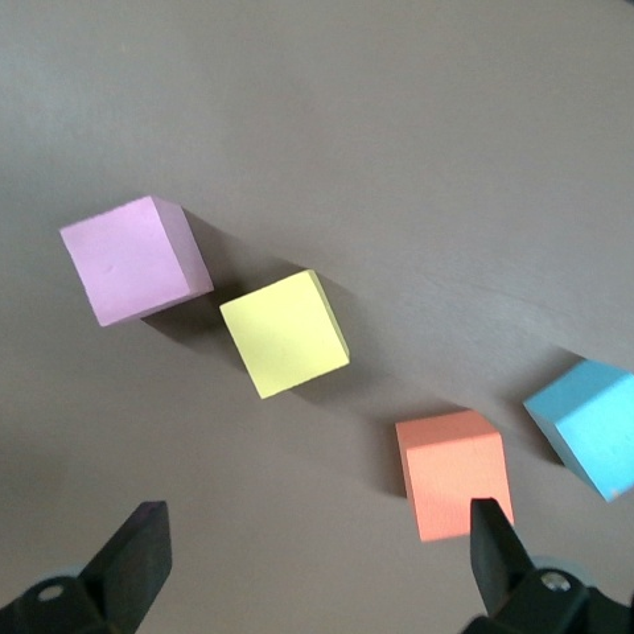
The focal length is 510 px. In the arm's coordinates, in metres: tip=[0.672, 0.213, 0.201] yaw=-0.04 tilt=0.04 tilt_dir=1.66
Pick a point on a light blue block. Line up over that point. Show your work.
Light blue block: at (598, 419)
Spot straight below the gripper: (338, 380)
Error right in the picture ≈ 0.164 m
Error up in the picture ≈ -0.015 m
Picture right, in the arm's axes = (cos(yaw), sin(yaw)) = (cos(-0.04), sin(-0.04)) = (0.999, -0.040)
Picture up, in the arm's axes = (-sin(yaw), cos(yaw)) = (0.040, 0.999)
Move = error right × picture right + error up × picture up = 0.164 × (0.999, -0.040) + (-0.015) × (0.040, 0.999) = (0.163, -0.022) m
Goal = tip + move = (0.672, 0.213) + (0.163, -0.022) = (0.835, 0.191) m
Length of the move = √(0.163² + (-0.022)²) = 0.164 m
Lined up before the move (within 0.02 m)? 0.164 ≥ 0.02, so no
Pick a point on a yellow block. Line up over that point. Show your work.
Yellow block: at (281, 324)
Spot straight below the gripper: (338, 380)
Error right in the picture ≈ -0.032 m
Error up in the picture ≈ 0.047 m
Picture right, in the arm's axes = (cos(yaw), sin(yaw)) = (cos(-0.04), sin(-0.04)) = (0.999, -0.040)
Picture up, in the arm's axes = (-sin(yaw), cos(yaw)) = (0.040, 0.999)
Move = error right × picture right + error up × picture up = -0.032 × (0.999, -0.040) + 0.047 × (0.040, 0.999) = (-0.030, 0.048) m
Goal = tip + move = (0.672, 0.213) + (-0.030, 0.048) = (0.642, 0.261) m
Length of the move = √((-0.030)² + 0.048²) = 0.057 m
Lined up before the move (within 0.02 m)? 0.057 ≥ 0.02, so no
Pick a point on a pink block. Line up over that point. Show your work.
Pink block: at (135, 256)
Spot straight below the gripper: (338, 380)
Error right in the picture ≈ -0.118 m
Error up in the picture ≈ 0.087 m
Picture right, in the arm's axes = (cos(yaw), sin(yaw)) = (cos(-0.04), sin(-0.04)) = (0.999, -0.040)
Picture up, in the arm's axes = (-sin(yaw), cos(yaw)) = (0.040, 0.999)
Move = error right × picture right + error up × picture up = -0.118 × (0.999, -0.040) + 0.087 × (0.040, 0.999) = (-0.114, 0.092) m
Goal = tip + move = (0.672, 0.213) + (-0.114, 0.092) = (0.558, 0.305) m
Length of the move = √((-0.114)² + 0.092²) = 0.146 m
Lined up before the move (within 0.02 m)? 0.146 ≥ 0.02, so no
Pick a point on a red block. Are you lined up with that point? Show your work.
Red block: at (452, 452)
Spot straight below the gripper: (338, 380)
Error right in the picture ≈ 0.071 m
Error up in the picture ≈ -0.033 m
Picture right, in the arm's axes = (cos(yaw), sin(yaw)) = (cos(-0.04), sin(-0.04)) = (0.999, -0.040)
Picture up, in the arm's axes = (-sin(yaw), cos(yaw)) = (0.040, 0.999)
Move = error right × picture right + error up × picture up = 0.071 × (0.999, -0.040) + (-0.033) × (0.040, 0.999) = (0.070, -0.036) m
Goal = tip + move = (0.672, 0.213) + (0.070, -0.036) = (0.742, 0.177) m
Length of the move = √(0.070² + (-0.036)²) = 0.079 m
Lined up (within 0.02 m)? 0.079 ≥ 0.02, so no
